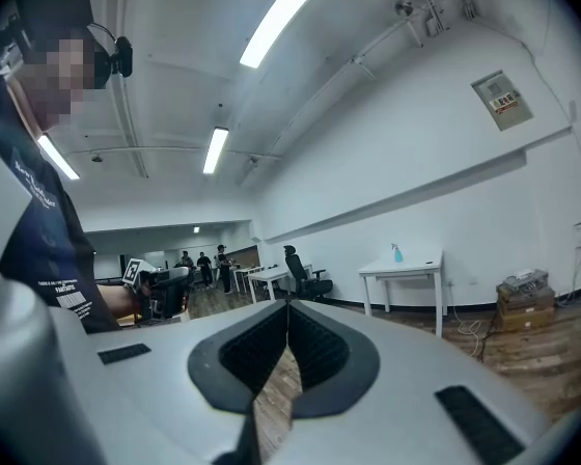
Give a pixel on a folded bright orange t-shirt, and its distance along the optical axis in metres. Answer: I don't see the folded bright orange t-shirt anywhere in the frame.
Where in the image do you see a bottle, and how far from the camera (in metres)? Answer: (396, 253), 1.49 meters
